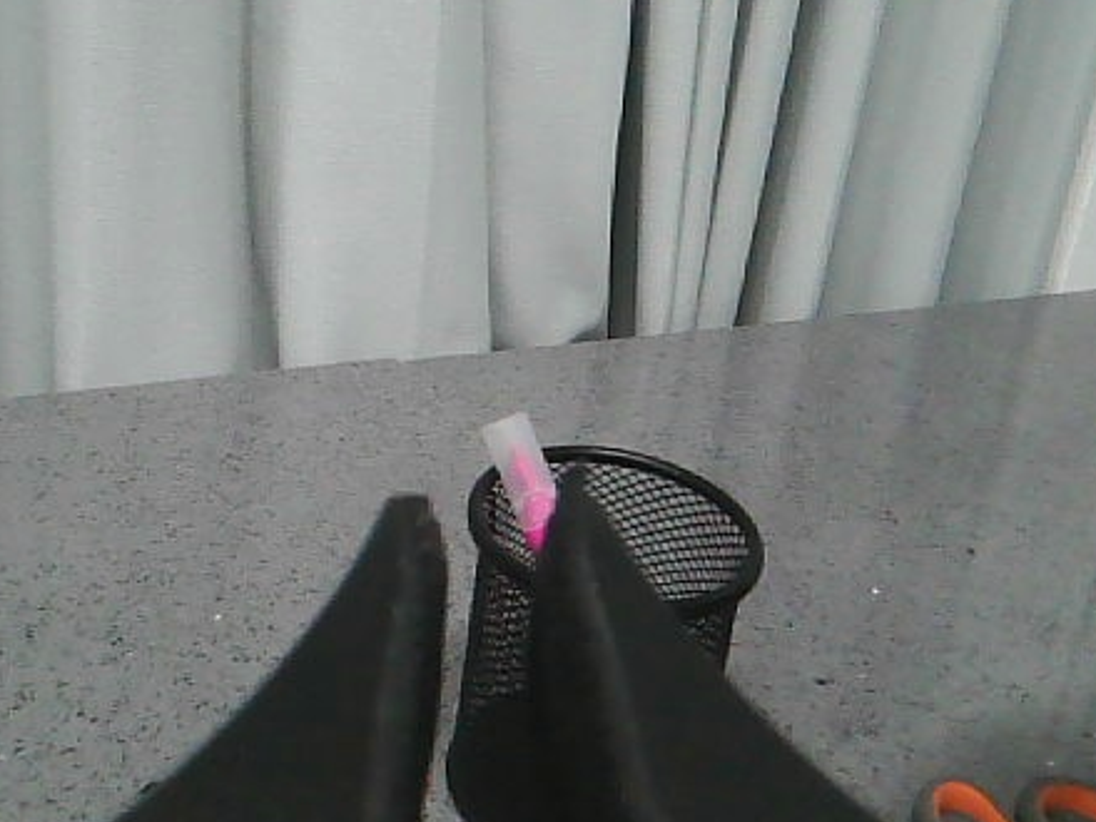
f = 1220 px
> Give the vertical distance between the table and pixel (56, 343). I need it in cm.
roughly 2.4 centimeters
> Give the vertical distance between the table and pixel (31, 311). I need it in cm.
roughly 3.8 centimeters
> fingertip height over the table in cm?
roughly 22.3 centimeters
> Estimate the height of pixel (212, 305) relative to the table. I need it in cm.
roughly 3.8 centimeters
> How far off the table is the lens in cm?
roughly 29.0 centimeters
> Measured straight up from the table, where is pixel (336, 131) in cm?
roughly 13.2 centimeters
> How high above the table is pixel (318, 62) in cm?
roughly 16.7 centimeters
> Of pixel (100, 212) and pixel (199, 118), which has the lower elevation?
pixel (100, 212)
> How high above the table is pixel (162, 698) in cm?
roughly 0.0 centimeters
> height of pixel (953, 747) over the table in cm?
roughly 0.0 centimeters
